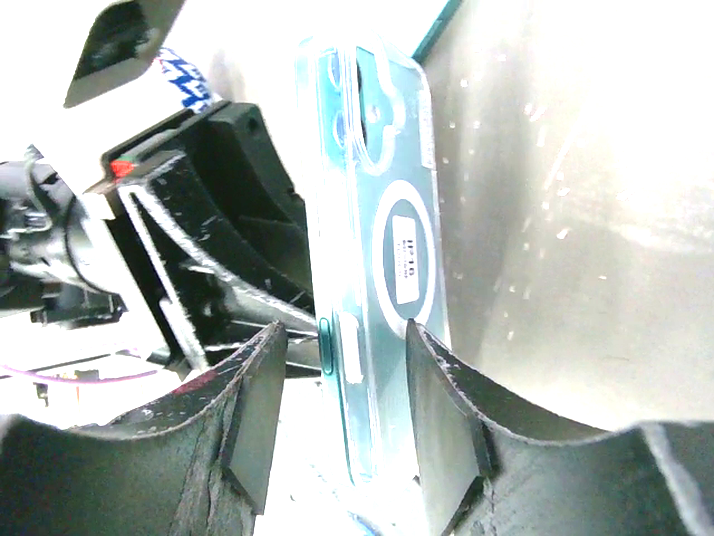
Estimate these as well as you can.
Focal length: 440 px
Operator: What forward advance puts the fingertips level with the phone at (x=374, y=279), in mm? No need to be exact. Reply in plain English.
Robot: About 6 mm, forward only.
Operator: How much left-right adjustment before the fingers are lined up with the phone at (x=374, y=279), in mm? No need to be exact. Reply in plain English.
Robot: Something like 9 mm to the right.
